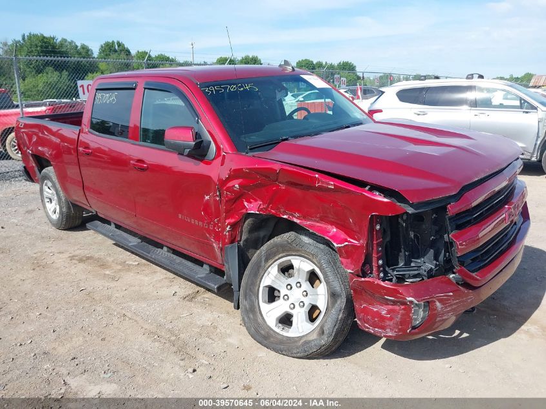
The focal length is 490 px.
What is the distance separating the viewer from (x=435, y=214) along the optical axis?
293cm

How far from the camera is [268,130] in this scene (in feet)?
12.8

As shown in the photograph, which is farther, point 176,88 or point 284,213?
point 176,88

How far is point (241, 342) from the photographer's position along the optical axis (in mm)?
3697

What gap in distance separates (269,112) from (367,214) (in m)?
1.63

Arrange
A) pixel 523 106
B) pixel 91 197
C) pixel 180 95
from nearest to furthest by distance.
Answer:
pixel 180 95 < pixel 91 197 < pixel 523 106

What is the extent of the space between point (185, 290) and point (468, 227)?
269 cm

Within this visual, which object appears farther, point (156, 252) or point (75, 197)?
point (75, 197)

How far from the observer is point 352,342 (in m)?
3.61

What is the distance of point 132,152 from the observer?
4468 mm

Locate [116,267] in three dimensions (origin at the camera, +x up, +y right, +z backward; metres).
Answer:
(-0.69, -1.71, -5.32)

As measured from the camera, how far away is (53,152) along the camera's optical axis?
19.5 feet

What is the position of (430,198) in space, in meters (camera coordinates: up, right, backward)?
(0.04, 0.89, -2.76)

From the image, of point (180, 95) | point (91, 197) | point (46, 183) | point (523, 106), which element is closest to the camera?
point (180, 95)

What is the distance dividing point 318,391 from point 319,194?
4.08 ft

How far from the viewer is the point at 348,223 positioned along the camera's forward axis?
115 inches

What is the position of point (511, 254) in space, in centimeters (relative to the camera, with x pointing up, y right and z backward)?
(-35, 170, -348)

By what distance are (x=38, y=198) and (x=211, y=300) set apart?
558cm

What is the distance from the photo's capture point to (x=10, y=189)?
9.29 meters

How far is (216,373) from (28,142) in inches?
189

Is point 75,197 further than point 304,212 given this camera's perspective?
Yes

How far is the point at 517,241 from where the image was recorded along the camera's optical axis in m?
3.61

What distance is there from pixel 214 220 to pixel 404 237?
1491 millimetres
